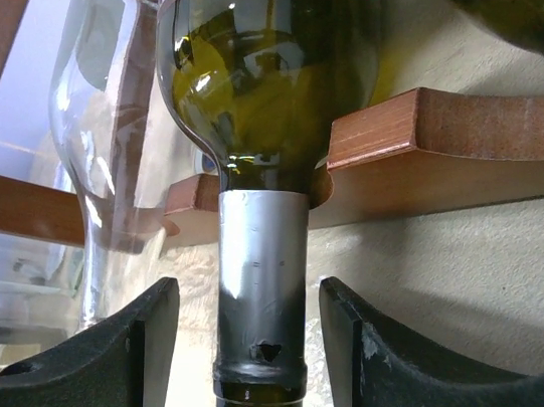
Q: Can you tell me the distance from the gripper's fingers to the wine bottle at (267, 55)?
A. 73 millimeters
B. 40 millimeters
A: A
